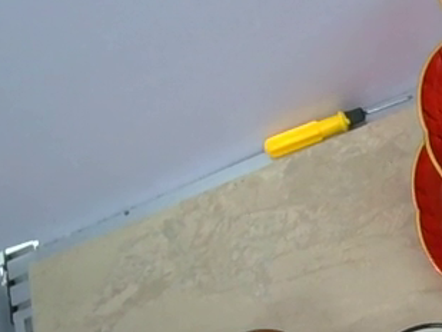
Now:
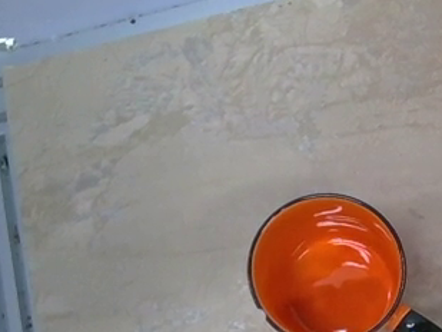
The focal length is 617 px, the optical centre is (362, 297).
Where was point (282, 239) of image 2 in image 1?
out of view
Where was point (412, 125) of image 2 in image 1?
[347, 262]
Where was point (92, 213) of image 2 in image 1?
out of view
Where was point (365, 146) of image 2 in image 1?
[309, 285]
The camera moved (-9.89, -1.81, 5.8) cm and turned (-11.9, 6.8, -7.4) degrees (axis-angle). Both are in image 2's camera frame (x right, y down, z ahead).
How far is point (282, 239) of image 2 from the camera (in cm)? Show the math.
Same point in image 1: out of view, so can't triangulate
Depth: about 37.3 cm
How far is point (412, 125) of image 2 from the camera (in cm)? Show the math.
Same point in image 1: (347, 262)
Lens distortion: small
Without the rotation = (347, 262) rotated by (11.9, -6.8, 7.4) degrees = (285, 123)
Shift in x = 285 - 412 = -127 px
Pixels from centre = 285 - 362 = -77 px
Depth = (focal length * move right - pixels from centre * move ahead) / shift = (617 * (-9.89) - (-77) * 5.8) / (-127) = (-6102.13 - (-446.6)) / (-127) = -5655.53 / (-127) = 44.5 cm
